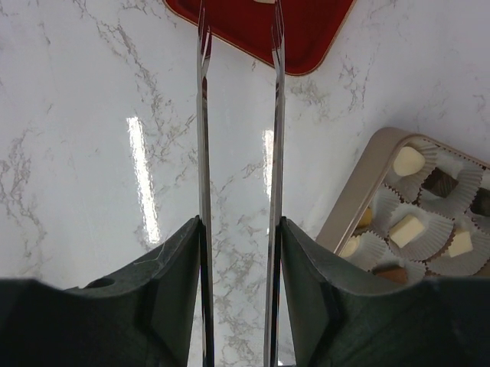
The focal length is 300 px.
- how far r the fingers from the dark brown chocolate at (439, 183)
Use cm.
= 28.2
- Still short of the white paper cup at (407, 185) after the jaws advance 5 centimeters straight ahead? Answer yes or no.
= Yes.
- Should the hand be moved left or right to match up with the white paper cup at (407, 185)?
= right
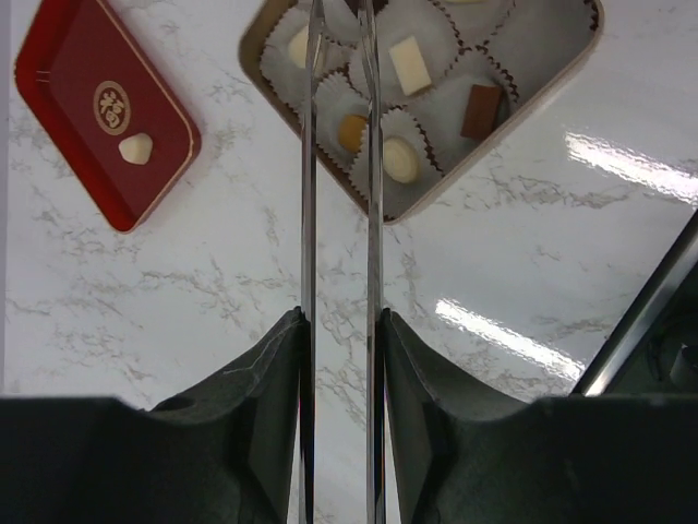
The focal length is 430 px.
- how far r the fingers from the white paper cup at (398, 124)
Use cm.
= 21.7
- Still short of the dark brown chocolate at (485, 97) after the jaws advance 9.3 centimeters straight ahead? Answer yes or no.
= Yes.
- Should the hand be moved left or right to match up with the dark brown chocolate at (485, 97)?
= right
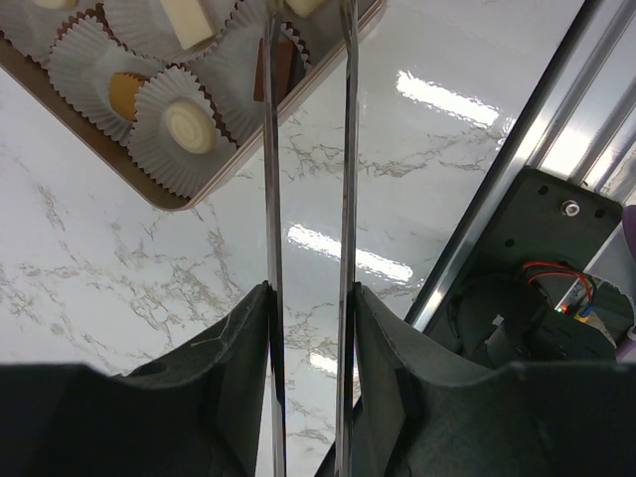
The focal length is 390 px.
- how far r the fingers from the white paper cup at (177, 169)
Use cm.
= 16.2
